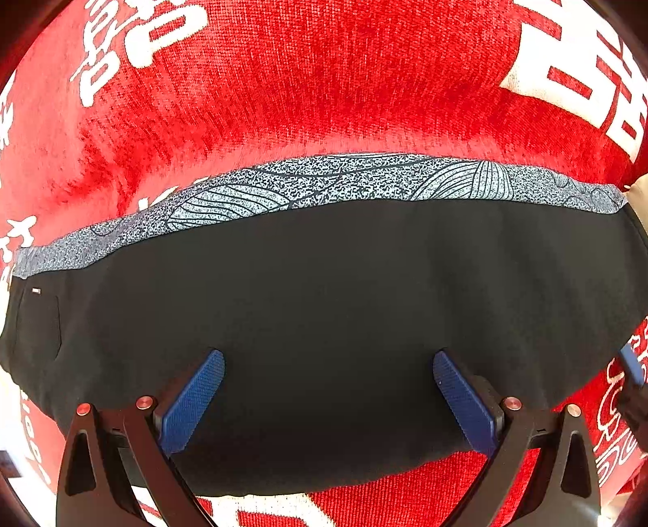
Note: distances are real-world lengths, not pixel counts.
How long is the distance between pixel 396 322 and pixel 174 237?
0.500ft

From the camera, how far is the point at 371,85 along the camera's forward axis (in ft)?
0.529

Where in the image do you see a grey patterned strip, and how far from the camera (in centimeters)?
(345,181), 14.8 centimeters

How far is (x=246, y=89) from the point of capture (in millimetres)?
158

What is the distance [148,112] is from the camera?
156 millimetres

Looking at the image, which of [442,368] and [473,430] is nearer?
[473,430]

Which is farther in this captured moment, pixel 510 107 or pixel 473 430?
pixel 510 107

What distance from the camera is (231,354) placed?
11.8 cm

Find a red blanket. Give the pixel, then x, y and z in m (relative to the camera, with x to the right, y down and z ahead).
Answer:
(324, 80), at (0.000, -0.143, 0.158)

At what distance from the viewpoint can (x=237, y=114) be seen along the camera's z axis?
184mm

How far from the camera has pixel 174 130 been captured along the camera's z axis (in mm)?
185

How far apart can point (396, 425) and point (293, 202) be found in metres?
0.133

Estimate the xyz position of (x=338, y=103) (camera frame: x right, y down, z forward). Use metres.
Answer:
(0.012, -0.135, 0.182)

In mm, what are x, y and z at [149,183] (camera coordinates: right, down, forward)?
(-201, -95, 229)

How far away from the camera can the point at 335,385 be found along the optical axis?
0.108m

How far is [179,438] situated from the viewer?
6.0 cm

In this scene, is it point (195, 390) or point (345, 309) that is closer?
point (195, 390)

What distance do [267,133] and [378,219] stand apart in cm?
14.3

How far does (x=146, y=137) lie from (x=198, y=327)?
0.668 ft
